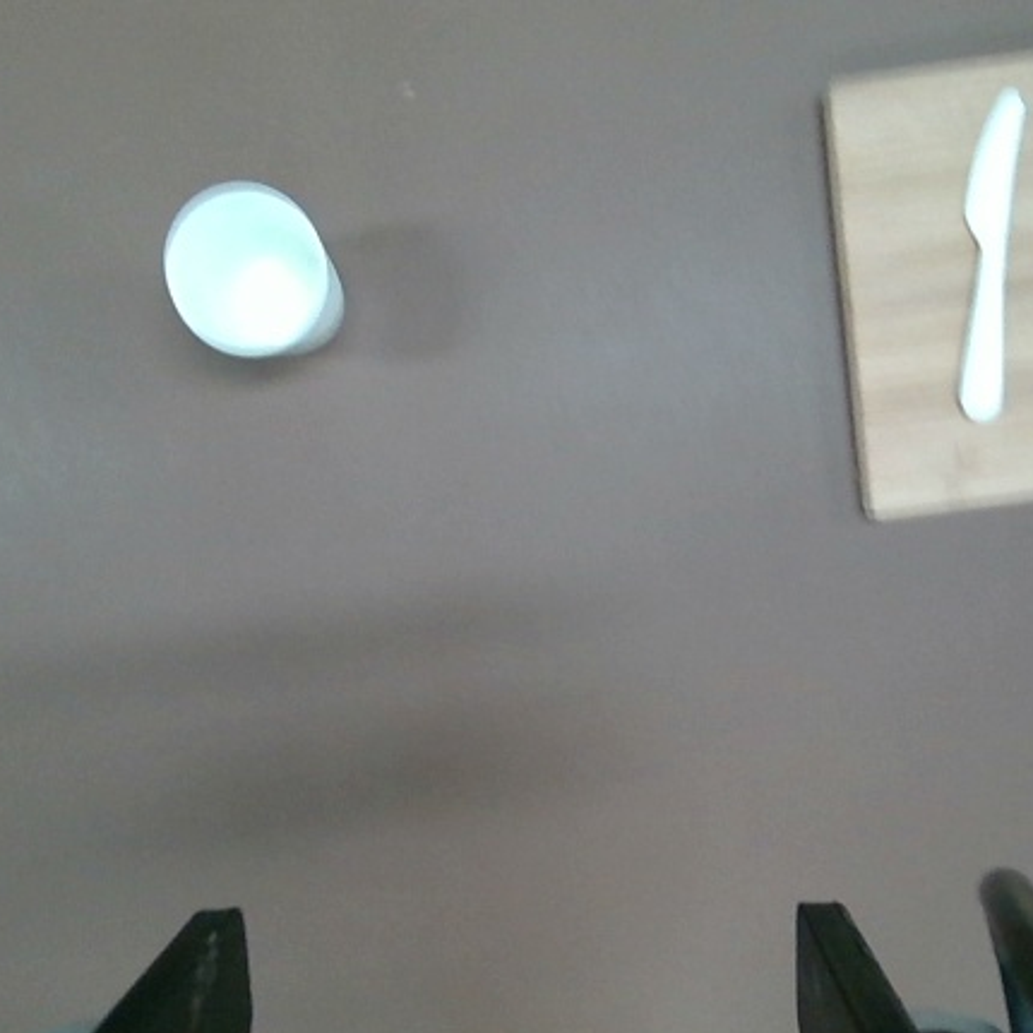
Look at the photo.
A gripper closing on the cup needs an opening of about 7.8 centimetres.
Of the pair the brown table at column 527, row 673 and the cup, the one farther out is the brown table.
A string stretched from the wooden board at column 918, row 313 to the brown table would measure 30.2 centimetres.
